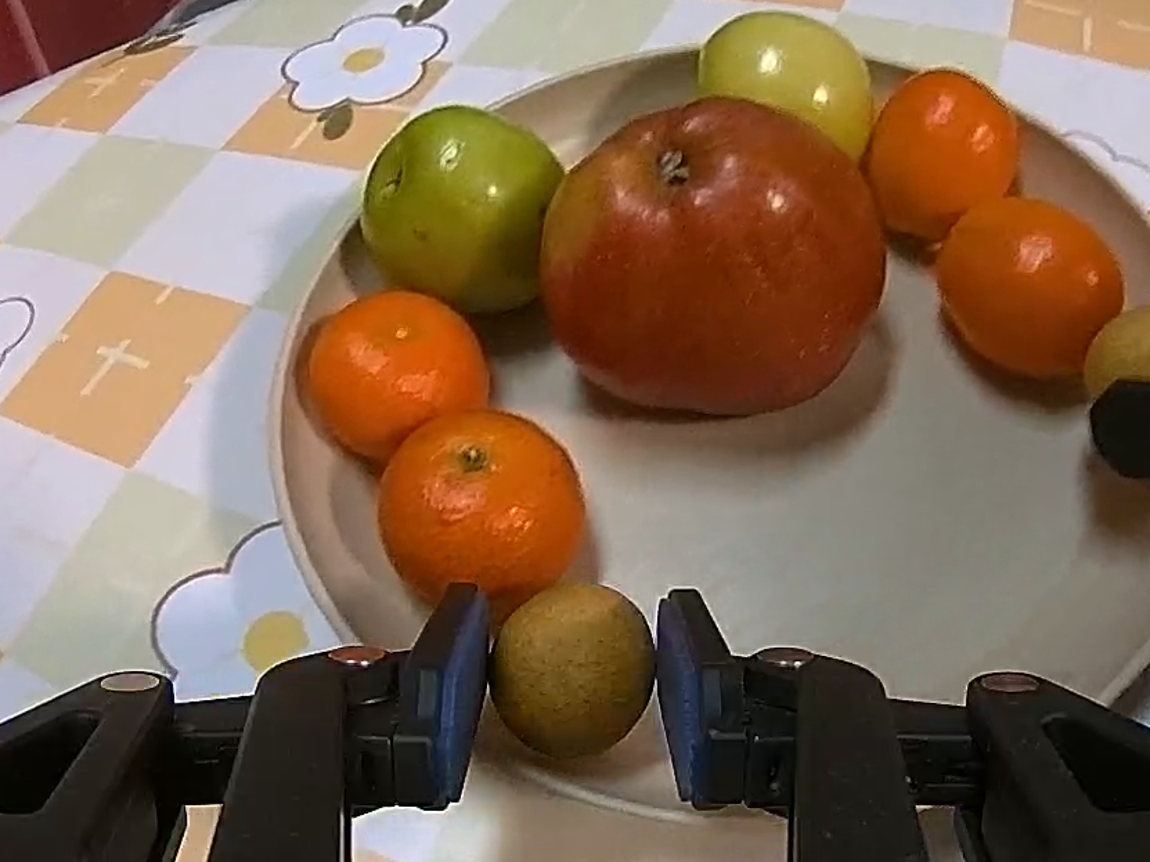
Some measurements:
Query: In the camera's view, which way would the red apple need to slide to line up with the green fruit near (460, 190): left or right?
Result: Left.
Query: If I tell someone standing where the camera is to look left of the red apple to find the green fruit near (460, 190), is that correct advice?
Result: Yes.
Query: Swinging the camera right or left: which one points it more at the cream plate near (929, 520)?
Result: Right.
Query: If you were moving the cream plate near (929, 520) instead, would you move it left or right, as the camera sees it, to put it dead centre?
Result: Left.
